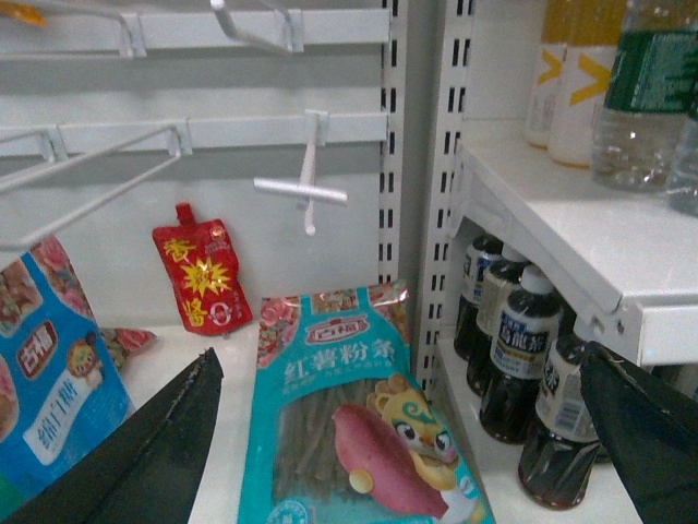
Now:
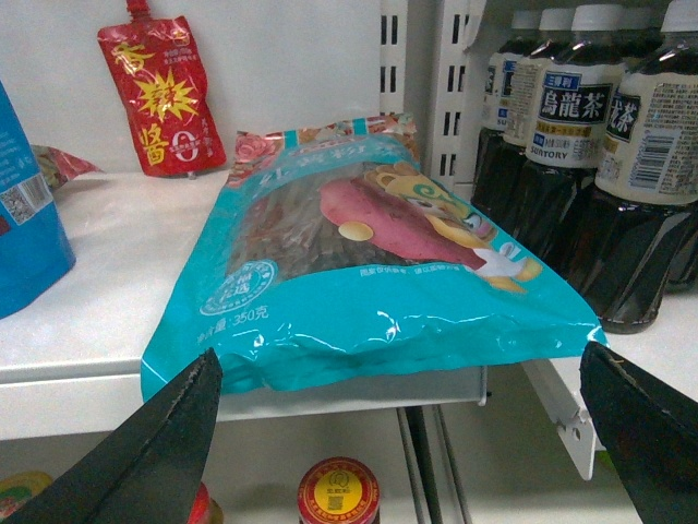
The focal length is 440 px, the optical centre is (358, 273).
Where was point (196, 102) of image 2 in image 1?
[229, 279]
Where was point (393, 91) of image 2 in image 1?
[389, 259]
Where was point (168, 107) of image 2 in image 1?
[207, 285]
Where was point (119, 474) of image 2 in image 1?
on the gripper
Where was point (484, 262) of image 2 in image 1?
[447, 507]
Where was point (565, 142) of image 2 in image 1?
[517, 362]
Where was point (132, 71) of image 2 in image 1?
[179, 260]
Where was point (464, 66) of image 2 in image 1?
[447, 244]
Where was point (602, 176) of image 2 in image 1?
[538, 407]
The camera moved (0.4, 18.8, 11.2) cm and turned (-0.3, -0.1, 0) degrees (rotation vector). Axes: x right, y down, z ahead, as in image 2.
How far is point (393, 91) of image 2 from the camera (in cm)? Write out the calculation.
In image 1: (389, 259)
Lens distortion: small
Without the rotation = (389, 259) rotated by (0.3, 0.1, 0) degrees = (390, 257)
Disparity in y = 257 - 91 = 166 px
Pixels from centre = 257 - 273 = -16 px
Depth = (focal length · move down - pixels from centre · move ahead) / disparity = (440 · 18.8 - (-16) · 11.2) / 166 = (8272 - (-179.2)) / 166 = 8451.2 / 166 = 50.9 cm
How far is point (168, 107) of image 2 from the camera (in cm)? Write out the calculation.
In image 1: (207, 285)
Lens distortion: small
Without the rotation = (207, 285) rotated by (0.3, 0.1, 0) degrees = (208, 283)
Disparity in y = 283 - 107 = 176 px
Pixels from centre = 283 - 273 = 10 px
Depth = (focal length · move down - pixels from centre · move ahead) / disparity = (440 · 18.8 - 10 · 11.2) / 176 = (8272 - 112) / 176 = 8160 / 176 = 46.4 cm
